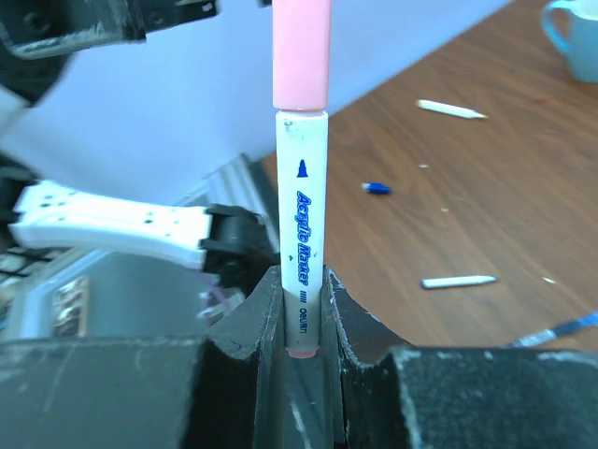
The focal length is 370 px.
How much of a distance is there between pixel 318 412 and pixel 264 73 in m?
0.538

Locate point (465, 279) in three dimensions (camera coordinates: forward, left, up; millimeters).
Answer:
(438, -191, -58)

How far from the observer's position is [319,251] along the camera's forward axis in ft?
0.352

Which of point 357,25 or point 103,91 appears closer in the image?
point 103,91

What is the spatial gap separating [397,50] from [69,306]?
78.7 cm

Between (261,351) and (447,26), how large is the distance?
2.589 feet

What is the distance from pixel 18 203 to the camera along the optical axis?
1.233ft

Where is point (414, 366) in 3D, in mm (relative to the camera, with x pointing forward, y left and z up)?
(34, -10, -12)

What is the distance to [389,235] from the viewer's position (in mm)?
516

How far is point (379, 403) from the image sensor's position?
4.5cm

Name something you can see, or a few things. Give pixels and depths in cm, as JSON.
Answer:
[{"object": "pink cap", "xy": [301, 56], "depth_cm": 7.9}, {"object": "pen", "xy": [302, 215], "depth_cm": 9.9}]

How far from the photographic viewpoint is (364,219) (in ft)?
1.793

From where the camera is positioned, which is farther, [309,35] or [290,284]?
[290,284]

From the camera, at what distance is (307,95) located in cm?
8.3

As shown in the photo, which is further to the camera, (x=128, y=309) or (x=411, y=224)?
(x=128, y=309)

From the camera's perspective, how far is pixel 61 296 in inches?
27.99

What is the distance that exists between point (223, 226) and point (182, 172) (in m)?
0.334

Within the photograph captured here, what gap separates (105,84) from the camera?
1.840 ft
